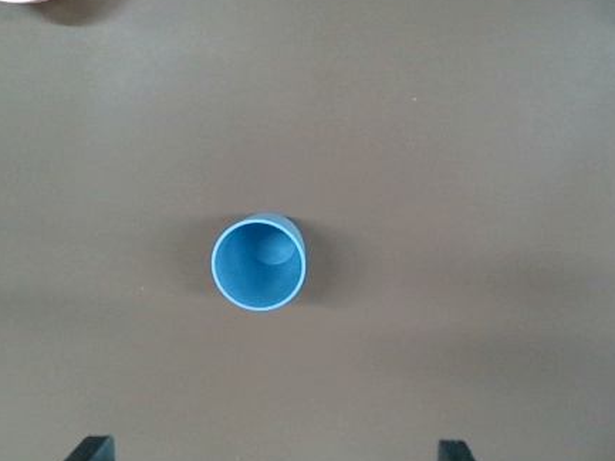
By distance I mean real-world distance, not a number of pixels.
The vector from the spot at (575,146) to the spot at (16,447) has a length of 69 cm.
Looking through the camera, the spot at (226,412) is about 60 cm away.
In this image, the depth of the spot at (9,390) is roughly 61 cm.
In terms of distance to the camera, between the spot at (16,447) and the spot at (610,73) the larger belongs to the spot at (16,447).
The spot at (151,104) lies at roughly 54 cm from the camera.
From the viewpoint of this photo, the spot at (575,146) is 53 cm away.
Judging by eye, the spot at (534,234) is 55 cm from the camera.
